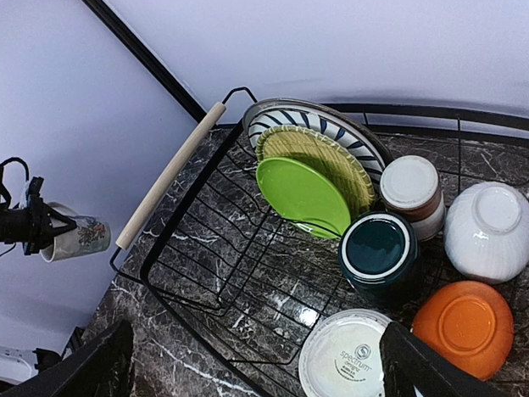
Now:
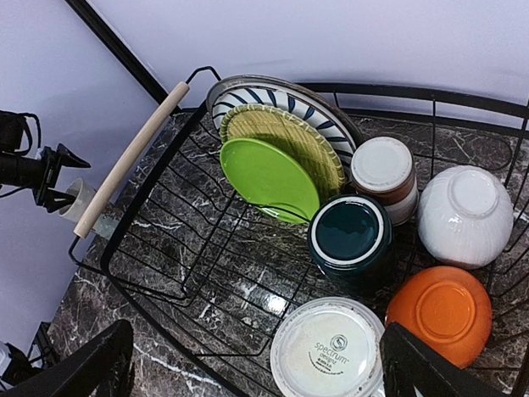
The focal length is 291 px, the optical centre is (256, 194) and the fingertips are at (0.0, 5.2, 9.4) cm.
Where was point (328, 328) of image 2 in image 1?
[353, 338]
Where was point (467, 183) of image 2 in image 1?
[491, 200]
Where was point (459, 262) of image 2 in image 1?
[483, 277]
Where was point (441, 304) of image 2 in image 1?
[463, 318]
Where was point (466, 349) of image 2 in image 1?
[486, 362]
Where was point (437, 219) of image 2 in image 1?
[462, 235]
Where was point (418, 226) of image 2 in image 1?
[444, 242]
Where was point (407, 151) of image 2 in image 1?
[433, 169]
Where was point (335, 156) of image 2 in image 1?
[365, 174]
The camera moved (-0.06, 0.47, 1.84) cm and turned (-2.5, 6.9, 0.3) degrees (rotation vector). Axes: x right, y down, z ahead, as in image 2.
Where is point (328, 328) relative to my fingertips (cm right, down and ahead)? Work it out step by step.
Same point in image 1: (353, 338)
Lens distortion: too large to triangulate
Depth ≈ 18.7 cm
Right of the camera ≈ 5.1 cm
Down from the camera ≈ 9.5 cm
From the fingertips = (right, down, depth) - fingertips = (5.1, 9.5, 18.7) - (0.0, 5.2, 9.4) = (5.1, 4.3, 9.3) cm
If I closed now, would that point be between the fingertips? no
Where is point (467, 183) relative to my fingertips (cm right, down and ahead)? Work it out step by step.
Same point in image 1: (491, 200)
Lens distortion: too large to triangulate
Depth ≈ 23.7 cm
Right of the camera ≈ 21.0 cm
Down from the camera ≈ -1.1 cm
From the fingertips = (right, down, depth) - fingertips = (21.0, -1.1, 23.7) - (0.0, 5.2, 9.4) = (21.0, -6.3, 14.3) cm
If I closed now, would that point be between the fingertips? no
